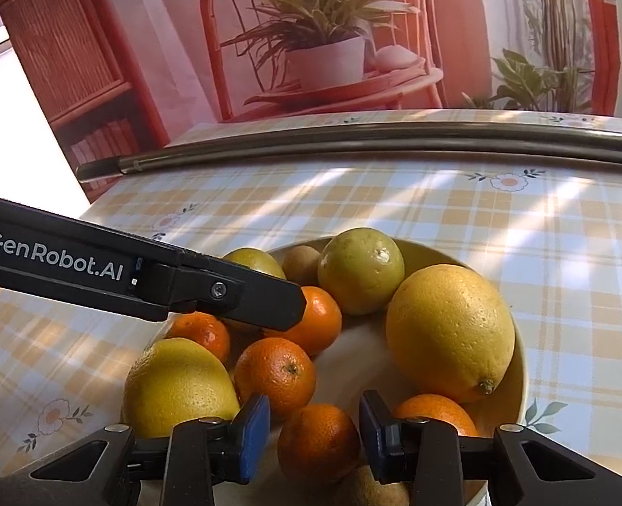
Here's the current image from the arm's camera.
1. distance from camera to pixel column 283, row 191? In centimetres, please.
39.9 centimetres
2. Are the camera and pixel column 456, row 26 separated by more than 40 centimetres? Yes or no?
Yes
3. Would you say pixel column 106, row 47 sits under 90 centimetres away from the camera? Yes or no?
Yes
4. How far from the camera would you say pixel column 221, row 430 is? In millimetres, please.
94 millimetres
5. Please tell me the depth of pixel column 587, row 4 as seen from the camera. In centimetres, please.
67.3 centimetres
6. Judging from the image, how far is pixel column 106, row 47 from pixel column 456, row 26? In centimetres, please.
63.9 centimetres
